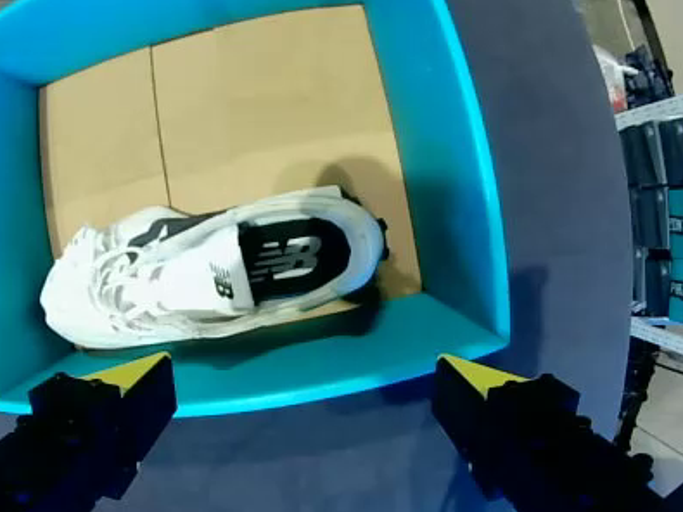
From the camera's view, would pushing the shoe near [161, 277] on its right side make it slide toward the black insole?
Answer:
No
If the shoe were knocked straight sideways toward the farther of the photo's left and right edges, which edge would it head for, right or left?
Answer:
Right
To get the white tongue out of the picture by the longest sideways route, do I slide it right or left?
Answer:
Right
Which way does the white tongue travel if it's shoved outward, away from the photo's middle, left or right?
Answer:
Left
